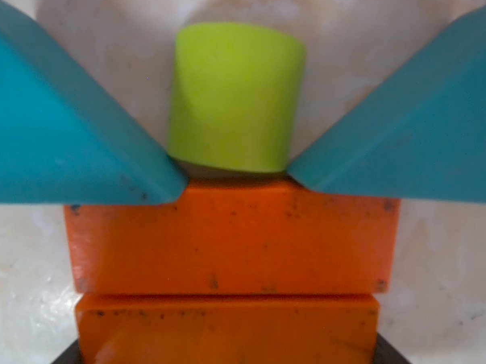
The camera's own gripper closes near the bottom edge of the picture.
(1) Give me the in-plane correction for aiming the gripper at the lime cylinder at pixel x=235, y=96. Round it.
Solution: Shift 0 cm to the right and 8 cm up.
(2) Determine how far the end effector tips are from the orange block at pixel x=231, y=243. Round it.
Solution: 5 cm in a straight line.
